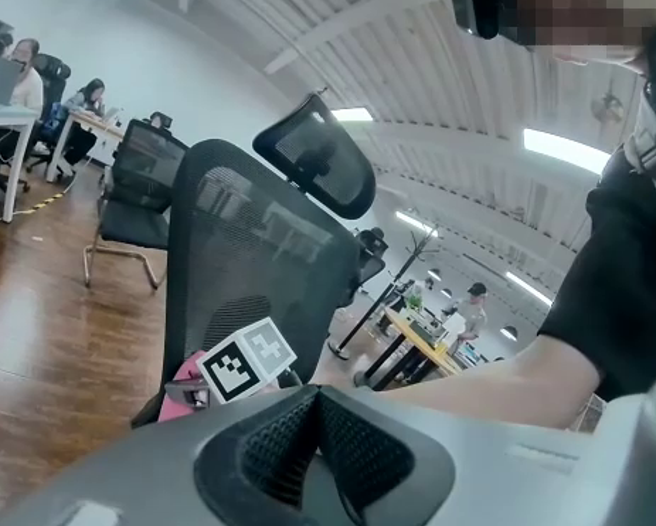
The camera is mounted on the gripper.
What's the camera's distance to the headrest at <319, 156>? 436 millimeters.
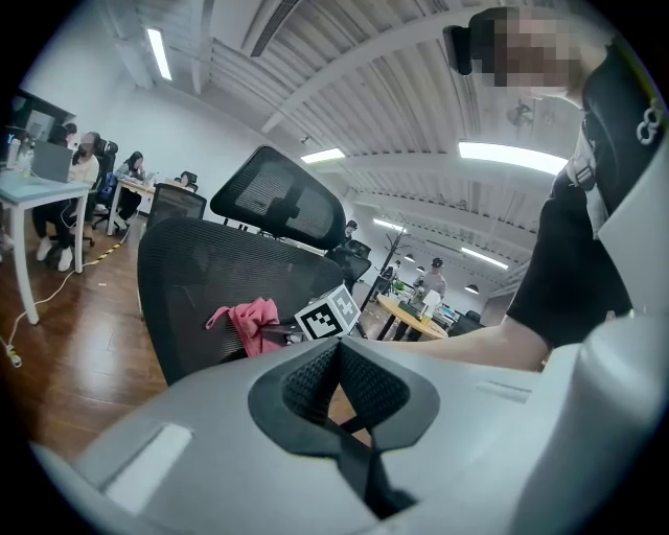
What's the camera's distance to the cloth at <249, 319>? 262 millimeters.
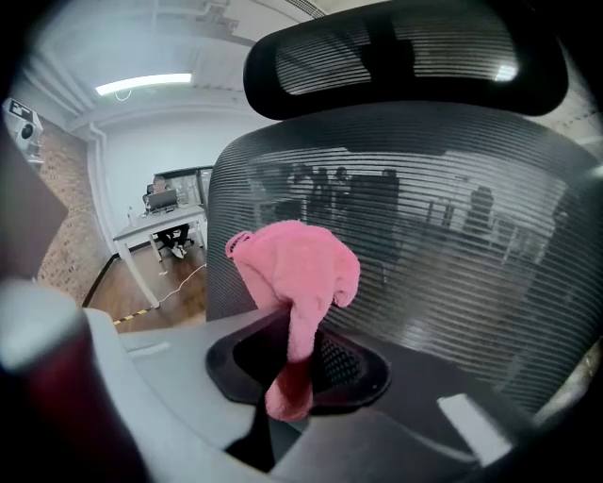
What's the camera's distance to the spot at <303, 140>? 133 millimeters.
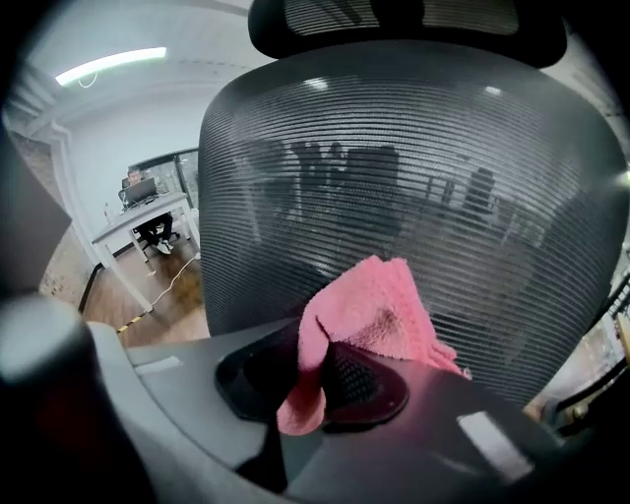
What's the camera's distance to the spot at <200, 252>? 174 millimeters.
